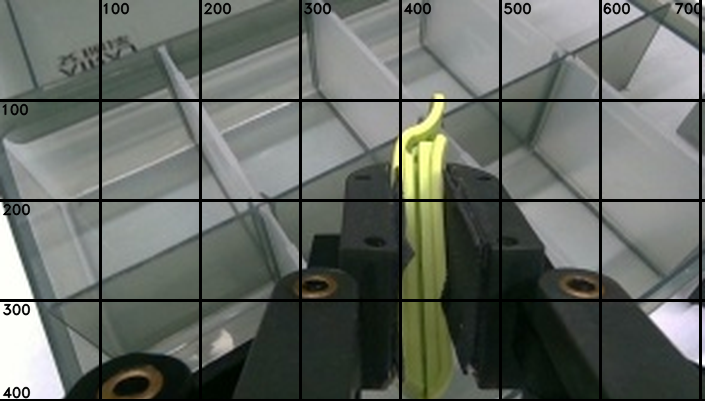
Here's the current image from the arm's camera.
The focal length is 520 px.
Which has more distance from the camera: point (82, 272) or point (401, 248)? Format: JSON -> {"answer": "point (82, 272)"}
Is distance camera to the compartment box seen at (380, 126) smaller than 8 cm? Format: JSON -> {"answer": false}
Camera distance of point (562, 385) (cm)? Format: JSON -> {"answer_cm": 6.3}
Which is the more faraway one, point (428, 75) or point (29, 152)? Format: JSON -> {"answer": "point (428, 75)"}
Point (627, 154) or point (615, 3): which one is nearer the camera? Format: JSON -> {"answer": "point (627, 154)"}
